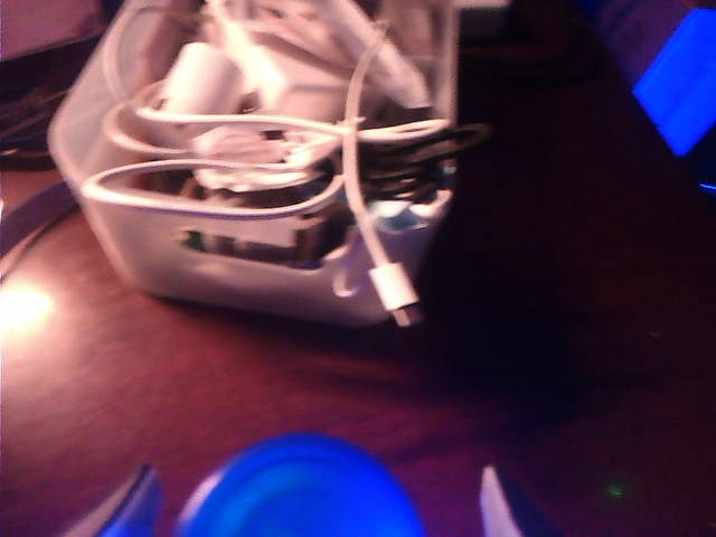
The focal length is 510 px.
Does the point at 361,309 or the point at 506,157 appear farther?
the point at 506,157

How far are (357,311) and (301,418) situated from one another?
55 mm

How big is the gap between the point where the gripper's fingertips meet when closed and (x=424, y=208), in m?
0.112

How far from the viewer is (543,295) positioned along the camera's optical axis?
28.4 centimetres

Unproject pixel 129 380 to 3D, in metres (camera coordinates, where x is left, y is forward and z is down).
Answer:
(0.106, 0.227, 0.049)

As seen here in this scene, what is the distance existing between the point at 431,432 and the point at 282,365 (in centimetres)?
7.6

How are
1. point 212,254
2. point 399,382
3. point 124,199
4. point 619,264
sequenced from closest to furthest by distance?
point 124,199 < point 212,254 < point 399,382 < point 619,264

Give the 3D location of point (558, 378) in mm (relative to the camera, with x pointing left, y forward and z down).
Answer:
(-97, 259, 55)

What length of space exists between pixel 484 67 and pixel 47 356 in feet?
1.085

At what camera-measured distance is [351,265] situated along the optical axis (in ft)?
0.652

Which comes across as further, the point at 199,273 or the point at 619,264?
the point at 619,264

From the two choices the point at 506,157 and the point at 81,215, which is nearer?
the point at 81,215

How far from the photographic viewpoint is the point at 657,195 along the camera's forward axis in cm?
33.8

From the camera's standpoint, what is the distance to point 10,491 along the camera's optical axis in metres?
0.199

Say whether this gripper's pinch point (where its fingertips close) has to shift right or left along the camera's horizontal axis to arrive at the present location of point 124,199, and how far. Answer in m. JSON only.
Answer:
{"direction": "left", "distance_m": 0.075}

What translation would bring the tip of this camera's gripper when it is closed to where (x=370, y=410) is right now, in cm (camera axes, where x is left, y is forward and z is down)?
(-1.1, 14.2, 2.7)

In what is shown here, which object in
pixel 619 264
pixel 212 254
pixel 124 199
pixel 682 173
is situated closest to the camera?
pixel 124 199

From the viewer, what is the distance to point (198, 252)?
0.687 feet

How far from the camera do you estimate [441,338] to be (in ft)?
0.856

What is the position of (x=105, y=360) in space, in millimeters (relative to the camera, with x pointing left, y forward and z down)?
(118, 230, 41)

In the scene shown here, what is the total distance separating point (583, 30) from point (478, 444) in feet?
1.160

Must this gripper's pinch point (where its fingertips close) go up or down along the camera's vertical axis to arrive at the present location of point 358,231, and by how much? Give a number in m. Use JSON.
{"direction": "up", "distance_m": 0.052}

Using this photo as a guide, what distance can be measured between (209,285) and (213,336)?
0.027 meters

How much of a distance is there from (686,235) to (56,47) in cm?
39.3

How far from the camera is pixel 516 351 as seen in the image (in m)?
0.264

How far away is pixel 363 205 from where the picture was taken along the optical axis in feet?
0.580

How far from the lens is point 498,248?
29.6 cm
